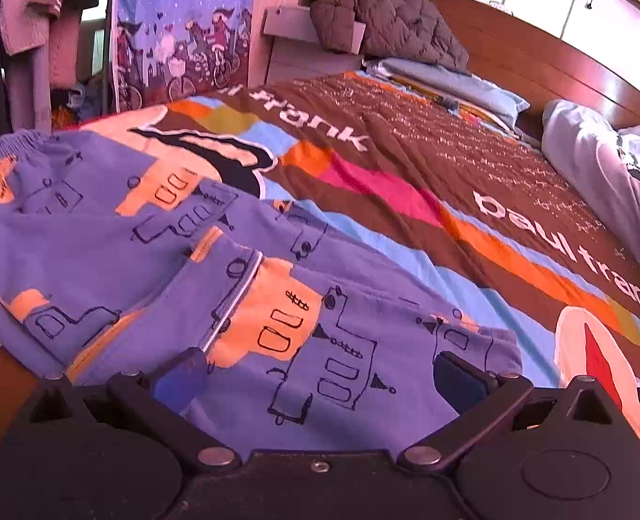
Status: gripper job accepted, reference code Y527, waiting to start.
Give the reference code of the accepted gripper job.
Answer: Y527
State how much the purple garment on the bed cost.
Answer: Can't tell from the photo.
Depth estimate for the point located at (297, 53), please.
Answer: Somewhere near 1.280 meters.
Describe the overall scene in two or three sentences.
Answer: A purple garment with orange patches and black line drawings is spread over a bed with a brown, multicoloured printed cover. Folded fabric, a dark quilted item and a pale pillow lie further back, near a curved wooden headboard. Black gripper parts show along the bottom edge, and clothes hang at the upper left.
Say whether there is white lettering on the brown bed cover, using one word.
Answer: Yes
